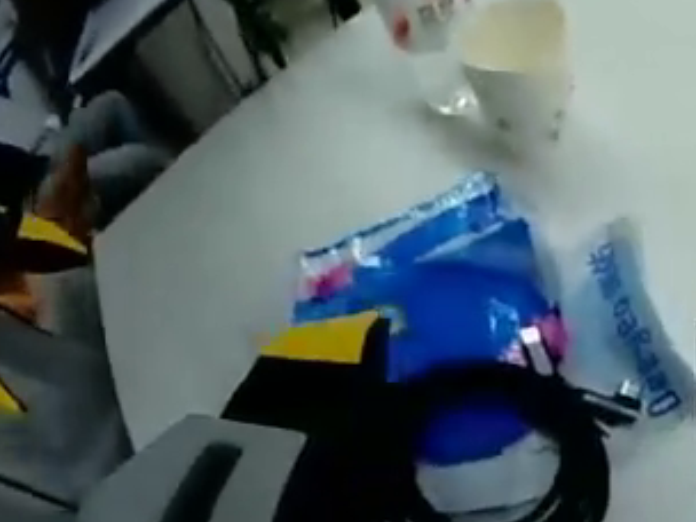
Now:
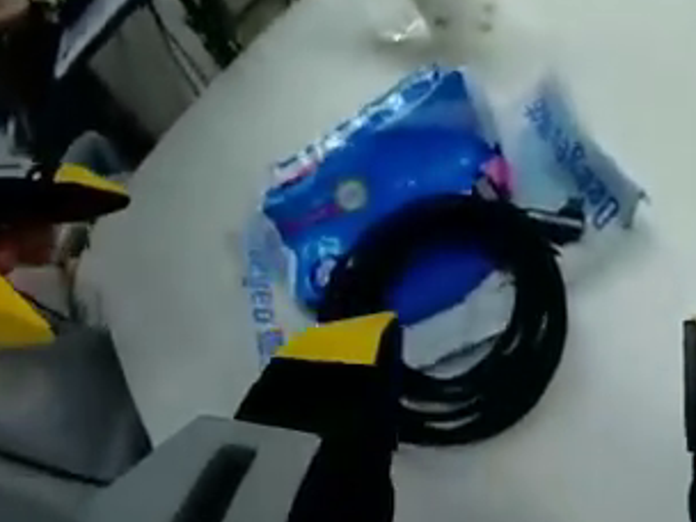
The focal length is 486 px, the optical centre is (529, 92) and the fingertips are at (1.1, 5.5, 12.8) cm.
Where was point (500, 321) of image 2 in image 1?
[537, 488]
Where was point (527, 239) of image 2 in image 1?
[577, 417]
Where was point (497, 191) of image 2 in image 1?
[552, 360]
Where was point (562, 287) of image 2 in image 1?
[606, 464]
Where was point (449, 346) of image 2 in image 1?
[479, 503]
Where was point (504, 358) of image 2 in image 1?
out of view
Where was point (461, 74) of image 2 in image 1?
[527, 221]
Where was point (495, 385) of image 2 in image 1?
out of view
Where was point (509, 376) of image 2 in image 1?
out of view
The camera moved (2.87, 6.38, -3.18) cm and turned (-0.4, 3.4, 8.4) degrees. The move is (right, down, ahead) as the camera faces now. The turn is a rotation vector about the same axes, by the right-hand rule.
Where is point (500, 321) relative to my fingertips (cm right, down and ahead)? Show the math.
In image 1: (537, 488)
Lens distortion: too large to triangulate
Estimated depth: about 18.4 cm
Right of the camera: about -1.2 cm
Down from the camera: about 9.4 cm
From the fingertips = (right, down, depth) - fingertips = (-1.2, 9.4, 18.4) - (1.1, 5.5, 12.8) = (-2.3, 3.9, 5.6) cm
Would the fingertips close on that exact spot? no
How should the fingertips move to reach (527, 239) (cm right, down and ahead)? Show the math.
In image 1: (577, 417)
Lens distortion: too large to triangulate
Estimated depth: about 18.7 cm
Right of the camera = (x - centre x) * depth / focal length = (527 - 529) * 18.7 / 486 = -0.1 cm
Down from the camera = (y - centre y) * depth / focal length = (239 - 92) * 18.7 / 486 = 5.7 cm
From the fingertips = (right, down, depth) - fingertips = (-0.1, 5.7, 18.7) - (1.1, 5.5, 12.8) = (-1.2, 0.2, 5.9) cm
Would the fingertips close on that exact spot? no
